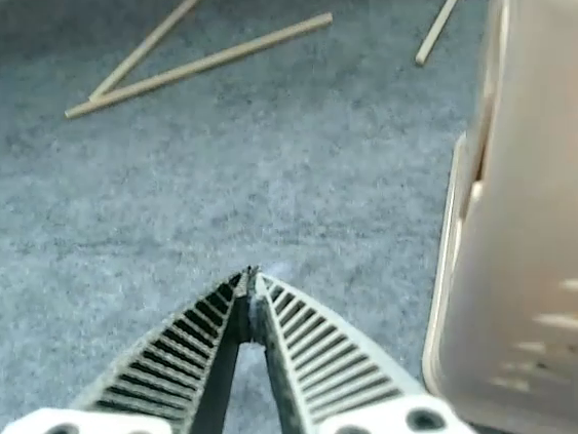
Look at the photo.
Estimate how far from the lens the spot at <355, 163> is. (in cm) Digits only.
=> 23
How far do you reckon the spot at <191, 117> is from the spot at <333, 24>? (in cm) Digits only.
=> 11
how far away is the spot at <215, 89> from the camera in this shot
(in cm) Digits only.
=> 27
